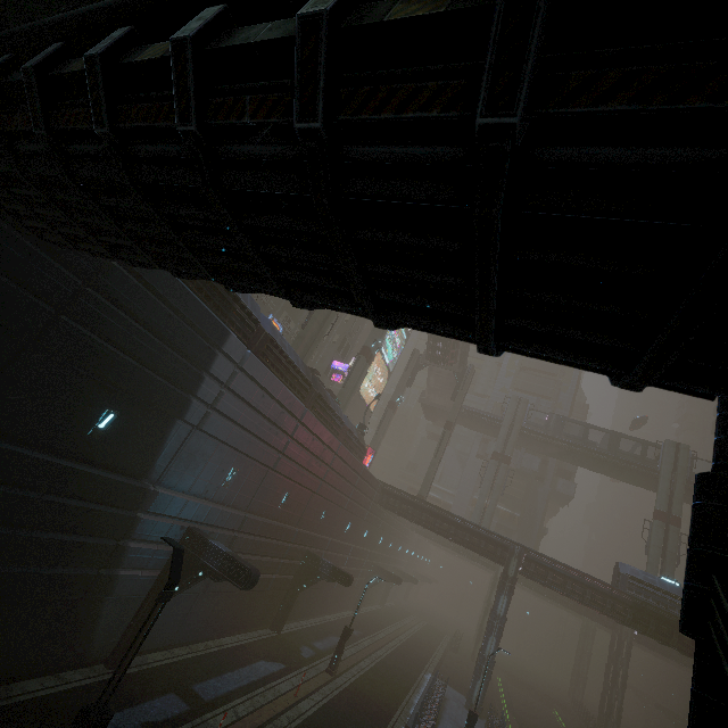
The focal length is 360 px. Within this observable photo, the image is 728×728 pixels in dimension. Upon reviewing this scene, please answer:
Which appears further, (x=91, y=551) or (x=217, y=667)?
(x=217, y=667)

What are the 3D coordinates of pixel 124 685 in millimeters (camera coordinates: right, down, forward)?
(-8130, 10911, 12359)

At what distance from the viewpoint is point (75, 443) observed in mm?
10250

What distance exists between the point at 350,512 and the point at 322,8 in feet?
103

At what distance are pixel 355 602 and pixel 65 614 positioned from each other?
32599 mm

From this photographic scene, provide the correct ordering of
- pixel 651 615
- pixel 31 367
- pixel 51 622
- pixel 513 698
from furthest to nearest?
pixel 513 698 → pixel 651 615 → pixel 51 622 → pixel 31 367

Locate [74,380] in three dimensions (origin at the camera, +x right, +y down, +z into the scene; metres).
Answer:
(-7.80, 0.44, 9.81)

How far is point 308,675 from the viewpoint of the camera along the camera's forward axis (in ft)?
64.4

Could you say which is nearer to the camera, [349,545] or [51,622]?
[51,622]

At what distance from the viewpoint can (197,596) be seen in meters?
16.5

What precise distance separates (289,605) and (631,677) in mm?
78786

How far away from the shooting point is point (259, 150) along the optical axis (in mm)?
3072

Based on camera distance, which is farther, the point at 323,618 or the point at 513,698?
the point at 513,698

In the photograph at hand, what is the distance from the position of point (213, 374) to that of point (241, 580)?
24.5ft

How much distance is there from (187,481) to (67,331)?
24.2 ft

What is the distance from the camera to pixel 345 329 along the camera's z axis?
41.2 m

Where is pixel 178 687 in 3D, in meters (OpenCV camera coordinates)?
(-6.93, 12.06, 13.56)

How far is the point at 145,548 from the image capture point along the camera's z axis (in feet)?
42.7

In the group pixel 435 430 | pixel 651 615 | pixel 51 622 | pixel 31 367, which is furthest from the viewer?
pixel 435 430

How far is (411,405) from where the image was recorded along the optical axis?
7556 cm

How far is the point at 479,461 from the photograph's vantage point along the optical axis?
5809 centimetres

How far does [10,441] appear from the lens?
29.8 ft

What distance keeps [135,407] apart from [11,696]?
821cm
